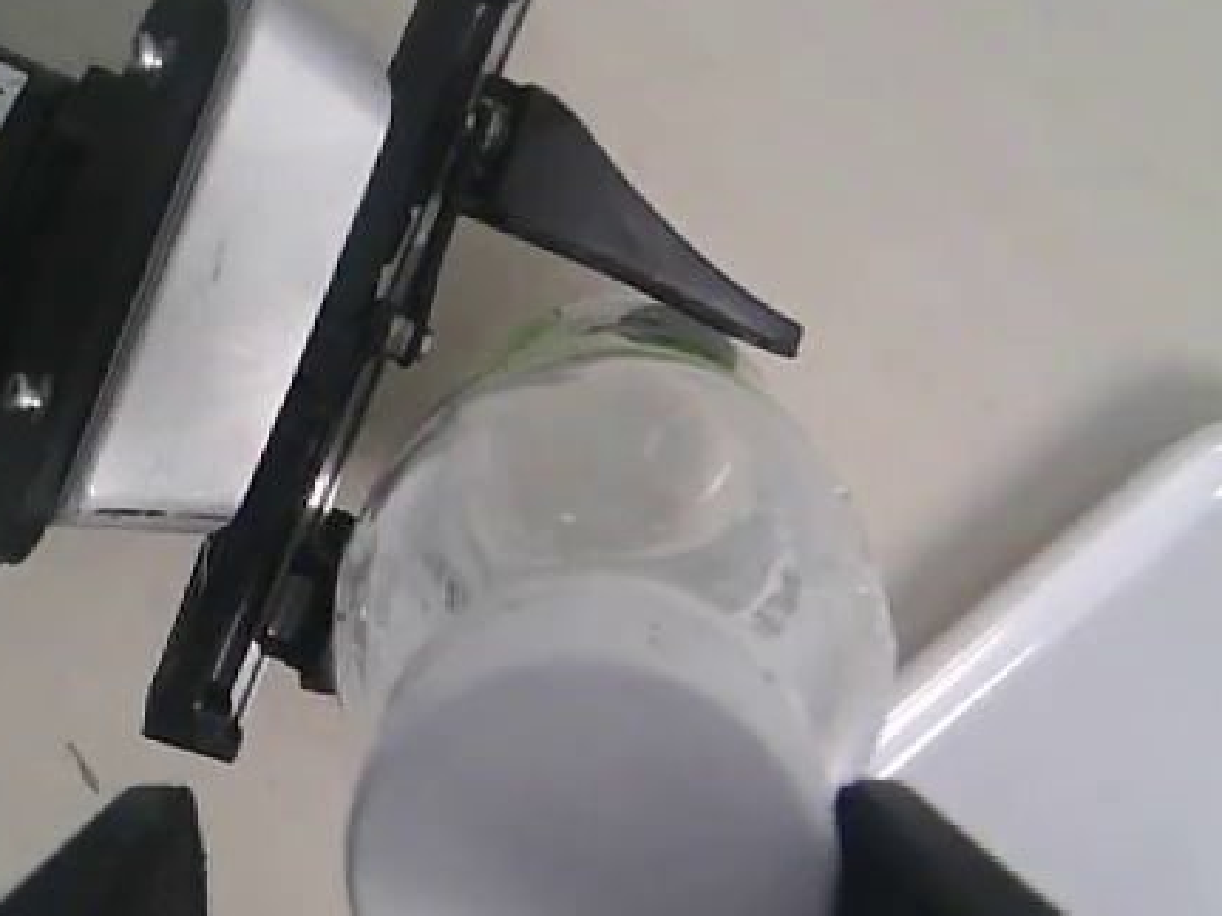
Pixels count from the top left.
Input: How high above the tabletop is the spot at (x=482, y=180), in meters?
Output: 0.092 m.
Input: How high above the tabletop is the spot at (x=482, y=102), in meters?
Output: 0.092 m.
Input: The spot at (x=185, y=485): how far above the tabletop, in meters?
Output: 0.156 m.
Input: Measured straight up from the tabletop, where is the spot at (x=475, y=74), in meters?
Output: 0.093 m.
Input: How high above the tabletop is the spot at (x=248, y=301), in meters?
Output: 0.163 m.
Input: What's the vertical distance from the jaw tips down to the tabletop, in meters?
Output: 0.215 m.
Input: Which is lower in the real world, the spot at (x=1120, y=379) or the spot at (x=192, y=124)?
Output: The spot at (x=1120, y=379).
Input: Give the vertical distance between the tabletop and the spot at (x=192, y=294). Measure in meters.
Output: 0.167 m.
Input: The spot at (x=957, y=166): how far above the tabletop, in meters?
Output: 0.000 m.
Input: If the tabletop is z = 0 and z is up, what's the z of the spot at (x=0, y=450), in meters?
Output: 0.154 m.
